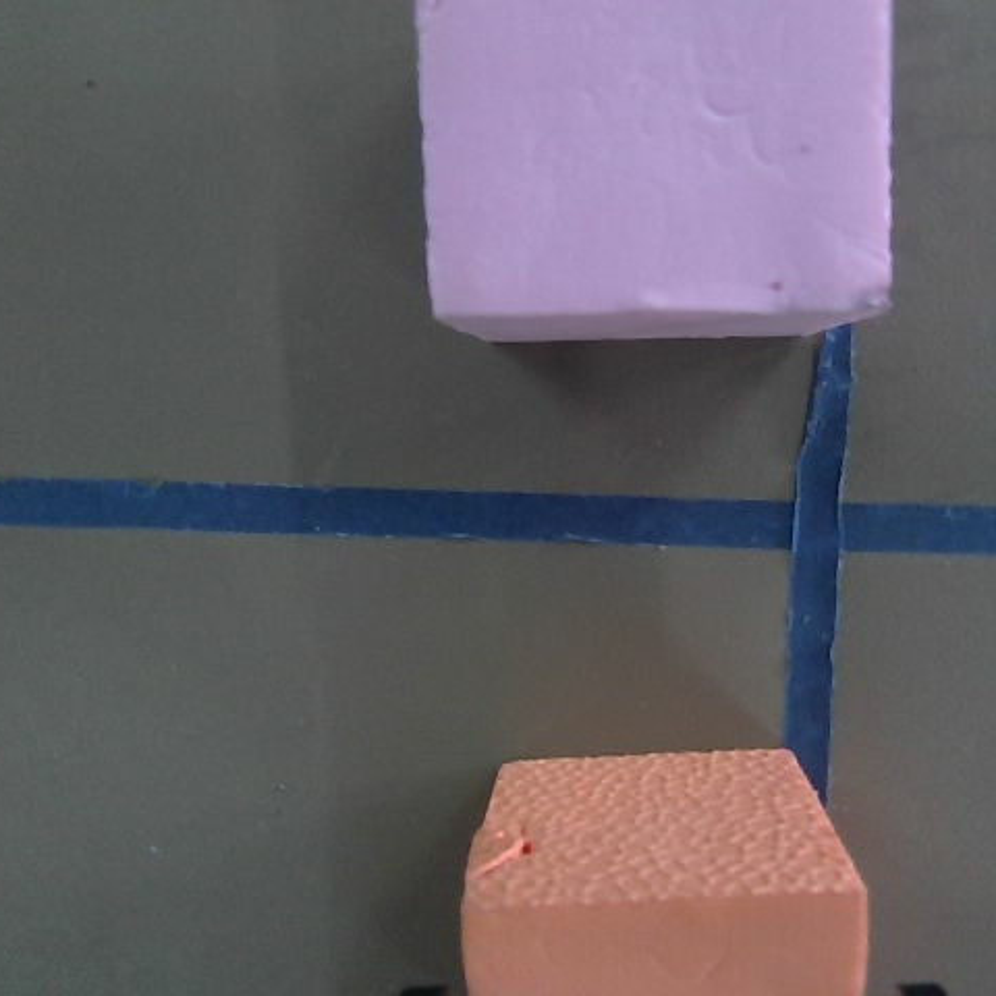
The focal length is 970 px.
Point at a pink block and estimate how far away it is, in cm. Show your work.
Location: (654, 167)
Edge pixels: (426, 170), (889, 170)
Size in pixels = 889 - 426 = 463 px
True size: about 6.1 cm
Distance = focal length * true size / size in pixels = 970 * 6.1 / 463 = 12.8 cm
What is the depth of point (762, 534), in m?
0.191
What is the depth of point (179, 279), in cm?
18.6
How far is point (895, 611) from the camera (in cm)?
19.3
